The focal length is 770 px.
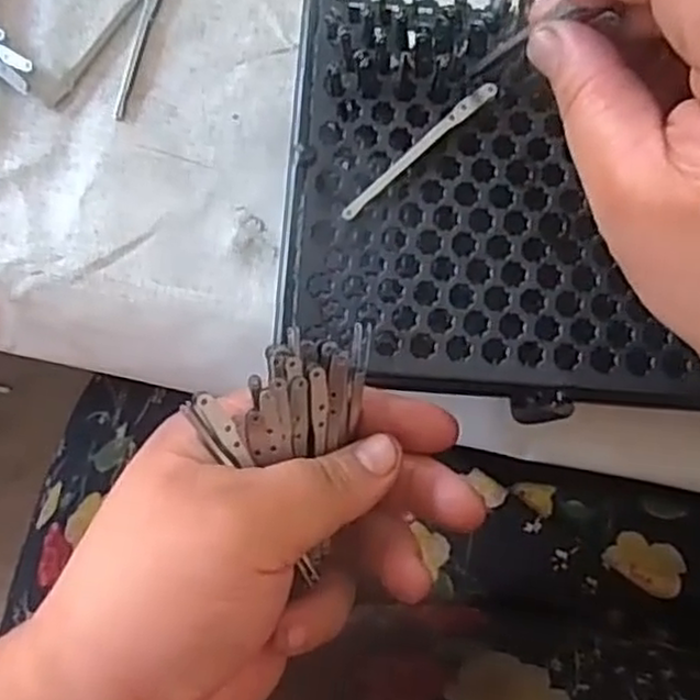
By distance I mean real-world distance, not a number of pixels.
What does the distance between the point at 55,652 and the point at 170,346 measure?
0.492 ft

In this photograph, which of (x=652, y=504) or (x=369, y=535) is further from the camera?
(x=652, y=504)

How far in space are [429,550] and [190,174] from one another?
19.3 centimetres

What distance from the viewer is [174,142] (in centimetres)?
33.9

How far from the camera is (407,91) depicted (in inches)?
10.56

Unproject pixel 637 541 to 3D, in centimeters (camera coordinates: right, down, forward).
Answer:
(12.6, 8.4, 34.0)

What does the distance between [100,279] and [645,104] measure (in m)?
0.22

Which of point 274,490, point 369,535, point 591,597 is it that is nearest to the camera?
point 274,490

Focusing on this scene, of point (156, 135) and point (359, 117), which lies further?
point (156, 135)

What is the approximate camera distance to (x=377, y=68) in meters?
0.27

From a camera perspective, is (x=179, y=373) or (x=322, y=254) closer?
(x=322, y=254)

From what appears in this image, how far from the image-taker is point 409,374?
10.08 inches

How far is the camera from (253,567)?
20.2cm

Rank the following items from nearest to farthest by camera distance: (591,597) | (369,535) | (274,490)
(274,490) < (369,535) < (591,597)

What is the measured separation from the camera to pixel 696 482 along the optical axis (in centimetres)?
32.5

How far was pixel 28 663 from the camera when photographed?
0.671ft

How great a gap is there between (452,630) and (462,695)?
35 mm

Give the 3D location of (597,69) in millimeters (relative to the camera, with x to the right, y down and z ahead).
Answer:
(65, -74, 205)

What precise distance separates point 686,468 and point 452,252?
0.488 ft

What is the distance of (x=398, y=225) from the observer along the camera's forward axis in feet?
0.86

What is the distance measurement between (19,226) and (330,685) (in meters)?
0.23

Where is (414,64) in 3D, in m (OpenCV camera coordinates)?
(0.022, -0.098, 0.267)

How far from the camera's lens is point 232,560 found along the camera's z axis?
19.8cm
